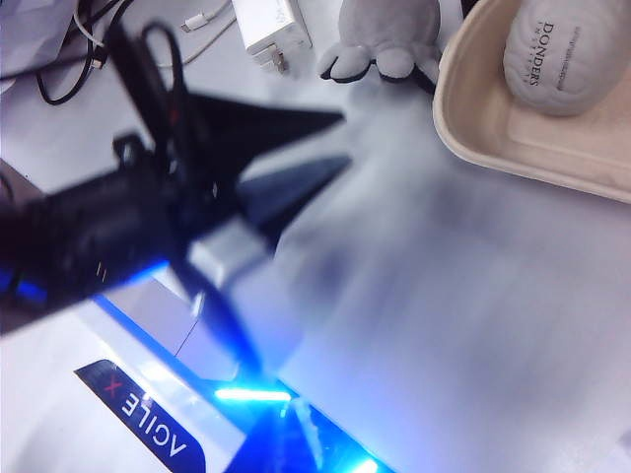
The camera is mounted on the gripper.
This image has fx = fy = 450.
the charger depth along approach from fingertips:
29.1 cm
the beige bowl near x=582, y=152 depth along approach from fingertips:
18.1 cm
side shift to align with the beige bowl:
Right 15.2 cm
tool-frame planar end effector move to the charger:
Left 3.2 cm, up 4.0 cm
